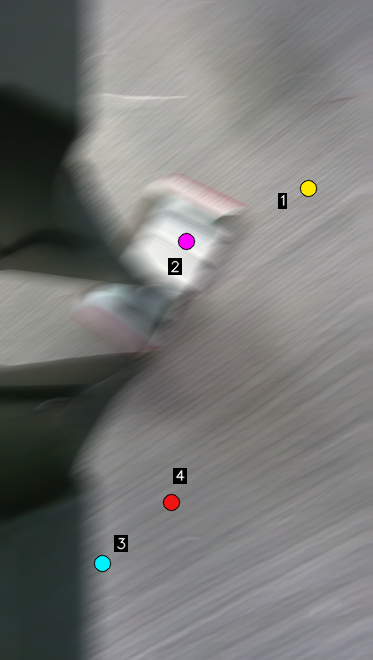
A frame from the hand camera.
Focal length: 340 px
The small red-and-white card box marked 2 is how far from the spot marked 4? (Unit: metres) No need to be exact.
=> 0.11
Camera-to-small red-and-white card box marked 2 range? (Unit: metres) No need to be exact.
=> 0.15
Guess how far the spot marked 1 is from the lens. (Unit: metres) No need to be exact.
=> 0.14
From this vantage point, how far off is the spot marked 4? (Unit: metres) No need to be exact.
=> 0.14
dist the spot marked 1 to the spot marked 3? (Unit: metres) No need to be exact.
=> 0.18
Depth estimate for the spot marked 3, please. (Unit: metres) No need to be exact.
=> 0.14
